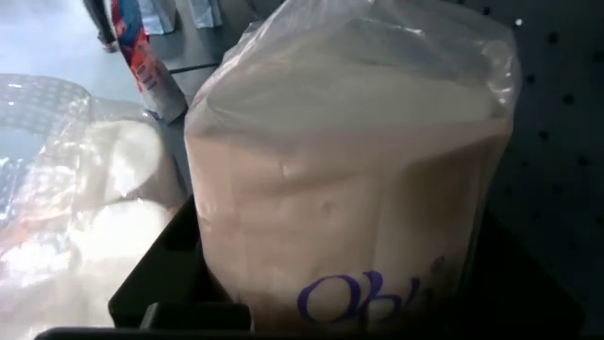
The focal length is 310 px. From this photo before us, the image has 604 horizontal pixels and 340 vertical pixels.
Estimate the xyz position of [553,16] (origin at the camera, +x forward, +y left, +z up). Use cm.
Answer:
(20.6, -16.8, 10.1)

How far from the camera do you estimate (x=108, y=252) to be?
15.0cm

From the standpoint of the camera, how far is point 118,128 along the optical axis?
0.206 meters

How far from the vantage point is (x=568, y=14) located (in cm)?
20.0

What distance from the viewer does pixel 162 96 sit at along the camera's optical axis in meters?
0.492

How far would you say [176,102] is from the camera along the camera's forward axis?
0.516m

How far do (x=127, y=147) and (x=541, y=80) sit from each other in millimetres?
280

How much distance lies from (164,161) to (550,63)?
0.872 feet

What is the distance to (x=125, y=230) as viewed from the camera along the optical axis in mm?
155

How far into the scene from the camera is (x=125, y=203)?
0.165 metres

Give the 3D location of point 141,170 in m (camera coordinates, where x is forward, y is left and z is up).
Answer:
(0.186, 0.093, 0.000)

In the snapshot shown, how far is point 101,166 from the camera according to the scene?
18.3cm

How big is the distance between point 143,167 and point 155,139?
0.094 ft

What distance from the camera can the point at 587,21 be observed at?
7.64 inches

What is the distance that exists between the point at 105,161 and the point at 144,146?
0.024 metres

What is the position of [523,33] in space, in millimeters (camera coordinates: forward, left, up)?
(223, -161, 97)
